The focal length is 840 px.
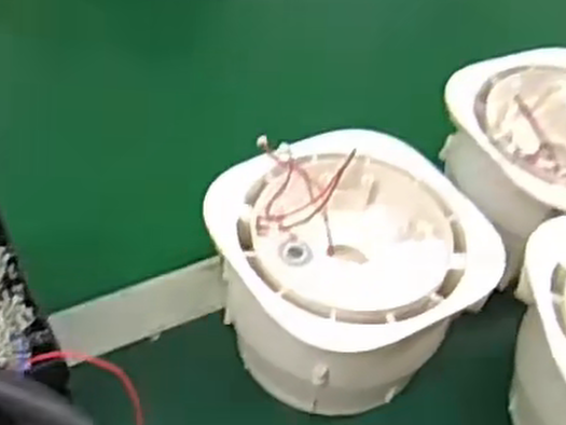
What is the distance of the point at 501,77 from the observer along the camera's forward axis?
56.1 centimetres

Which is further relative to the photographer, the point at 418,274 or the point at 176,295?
the point at 176,295

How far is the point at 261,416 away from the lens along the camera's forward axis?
540 mm

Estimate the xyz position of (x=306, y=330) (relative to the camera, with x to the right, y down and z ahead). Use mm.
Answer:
(12, 58, 414)

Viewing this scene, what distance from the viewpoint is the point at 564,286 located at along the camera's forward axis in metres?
0.440

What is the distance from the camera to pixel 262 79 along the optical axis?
1.132 m

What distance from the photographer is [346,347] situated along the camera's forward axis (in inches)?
16.27

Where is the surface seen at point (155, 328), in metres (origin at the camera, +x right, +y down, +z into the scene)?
(-0.077, 0.070, 0.508)

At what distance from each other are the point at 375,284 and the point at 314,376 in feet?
0.195

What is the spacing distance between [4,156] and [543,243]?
2.669 ft

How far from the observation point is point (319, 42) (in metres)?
1.103

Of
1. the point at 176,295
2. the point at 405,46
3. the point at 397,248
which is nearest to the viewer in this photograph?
the point at 397,248

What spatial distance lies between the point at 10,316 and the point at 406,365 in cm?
20.9

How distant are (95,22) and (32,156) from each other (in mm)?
195

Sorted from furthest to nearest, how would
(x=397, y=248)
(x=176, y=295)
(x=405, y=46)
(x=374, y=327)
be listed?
(x=405, y=46) > (x=176, y=295) > (x=397, y=248) > (x=374, y=327)

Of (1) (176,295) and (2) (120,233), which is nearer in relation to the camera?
(1) (176,295)

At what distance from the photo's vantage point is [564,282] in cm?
44.3

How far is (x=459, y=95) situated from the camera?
1.768 feet

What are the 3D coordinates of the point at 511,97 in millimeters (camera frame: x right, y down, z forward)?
(147, -74, 545)

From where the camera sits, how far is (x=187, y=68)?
1.130 meters

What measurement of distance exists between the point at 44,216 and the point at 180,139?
0.210m

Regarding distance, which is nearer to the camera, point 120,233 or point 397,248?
point 397,248

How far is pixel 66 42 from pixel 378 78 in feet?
1.335
